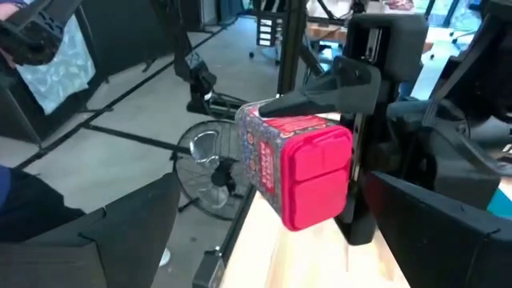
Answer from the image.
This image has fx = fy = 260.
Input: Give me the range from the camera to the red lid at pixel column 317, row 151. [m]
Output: roughly 0.148 m
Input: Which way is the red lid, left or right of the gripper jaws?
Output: right
